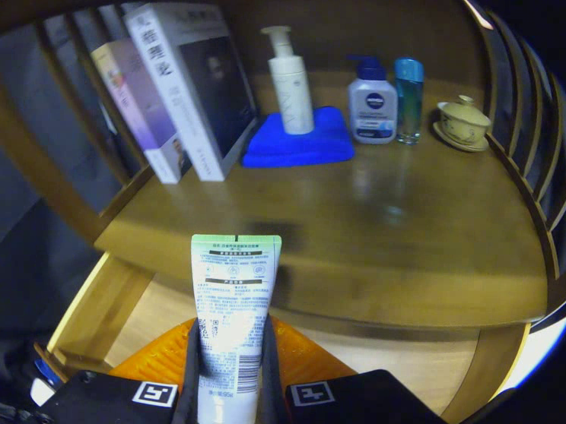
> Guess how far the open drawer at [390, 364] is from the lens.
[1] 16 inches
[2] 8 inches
2
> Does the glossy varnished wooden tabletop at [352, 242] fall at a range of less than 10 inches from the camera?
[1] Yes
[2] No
1
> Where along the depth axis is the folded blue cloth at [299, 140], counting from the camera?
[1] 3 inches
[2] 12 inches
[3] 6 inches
2
